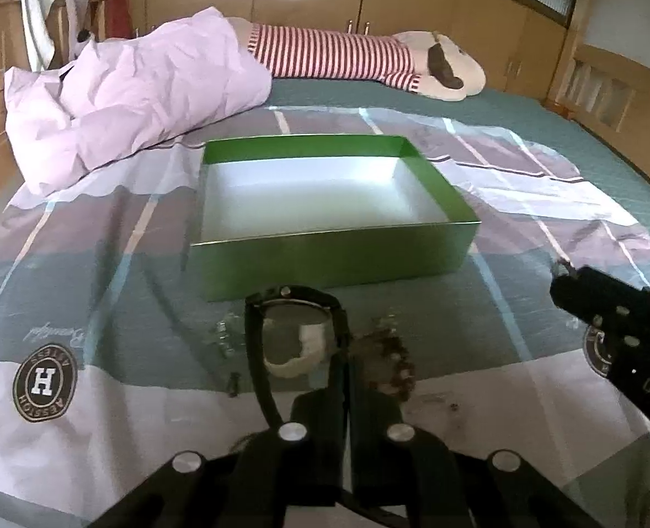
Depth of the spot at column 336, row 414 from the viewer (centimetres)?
9 cm.

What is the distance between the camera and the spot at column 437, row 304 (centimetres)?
33 cm.

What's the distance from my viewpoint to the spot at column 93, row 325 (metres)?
0.25 m.

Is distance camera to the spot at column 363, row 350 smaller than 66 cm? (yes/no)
Yes.

